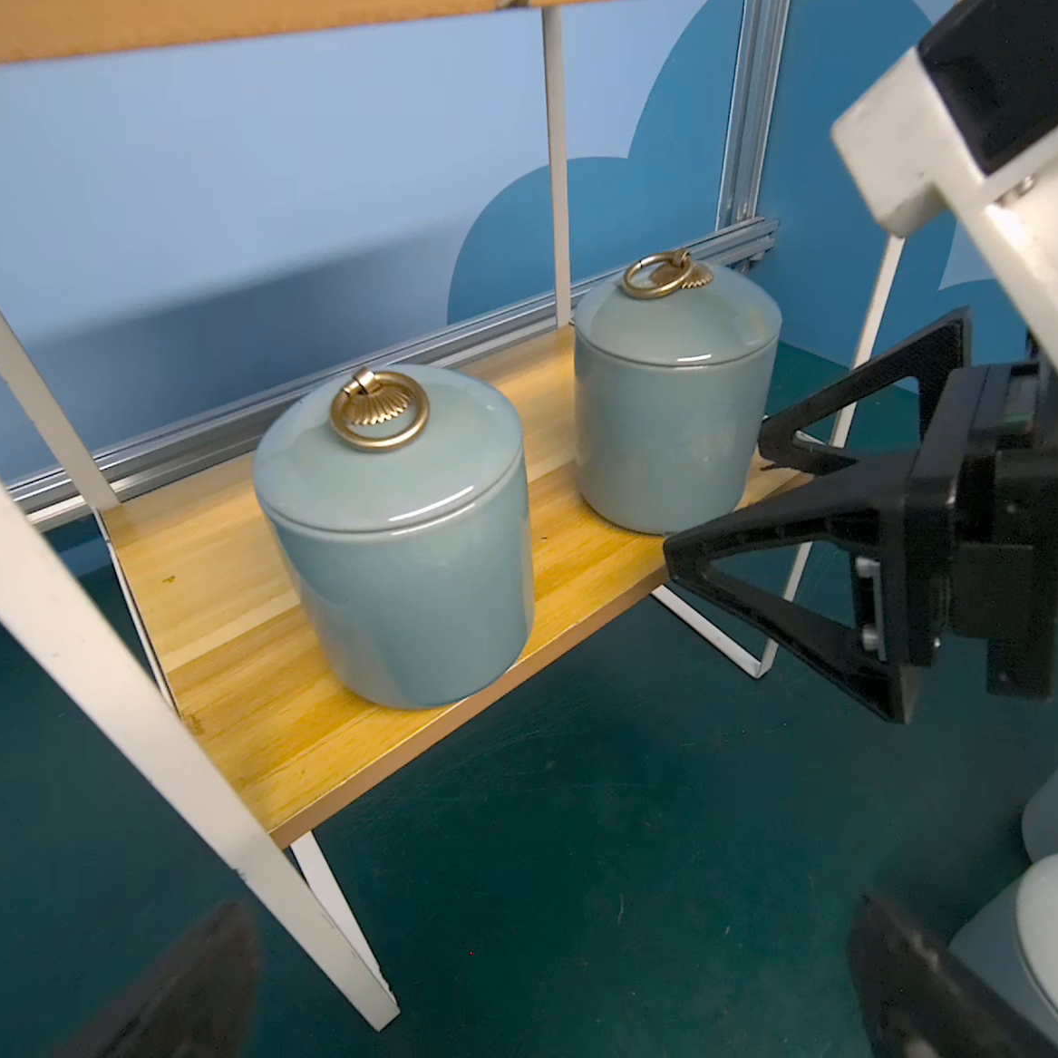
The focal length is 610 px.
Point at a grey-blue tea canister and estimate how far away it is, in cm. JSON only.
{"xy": [389, 470], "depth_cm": 14.7}
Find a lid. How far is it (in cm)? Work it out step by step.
Location: (431, 425)
Edges: (255, 458), (521, 438)
Size in pixels = sqrt((521 - 255)^2 + (458 - 438)^2) = 267 px
Physical size: about 7.0 cm
Distance from the camera = focal length * physical size / size in pixels = 610 * 7.0 / 267 = 16.0 cm
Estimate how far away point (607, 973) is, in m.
0.282
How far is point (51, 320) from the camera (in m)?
0.424
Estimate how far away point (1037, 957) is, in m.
0.220
